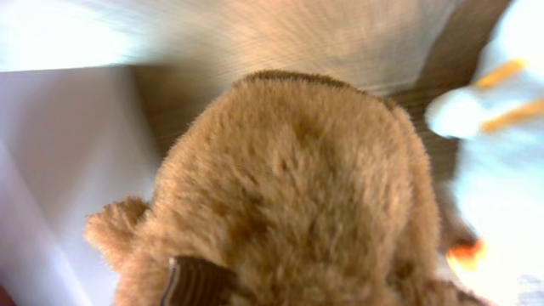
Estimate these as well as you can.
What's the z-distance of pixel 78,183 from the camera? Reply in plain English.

Looking through the camera, pixel 78,183 is about 8 in away.

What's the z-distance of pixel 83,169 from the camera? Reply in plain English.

Looking through the camera, pixel 83,169 is about 7 in away.

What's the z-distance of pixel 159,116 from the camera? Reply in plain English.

Looking through the camera, pixel 159,116 is about 7 in away.

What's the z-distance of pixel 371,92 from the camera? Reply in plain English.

Looking through the camera, pixel 371,92 is about 6 in away.

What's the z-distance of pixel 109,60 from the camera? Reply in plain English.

Looking through the camera, pixel 109,60 is about 6 in away.

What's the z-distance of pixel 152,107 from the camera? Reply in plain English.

Looking through the camera, pixel 152,107 is about 7 in away.

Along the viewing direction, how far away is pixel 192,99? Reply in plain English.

Looking through the camera, pixel 192,99 is about 6 in away.

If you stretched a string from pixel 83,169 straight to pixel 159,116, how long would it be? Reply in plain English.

distance from pixel 83,169 to pixel 159,116 is roughly 3 in

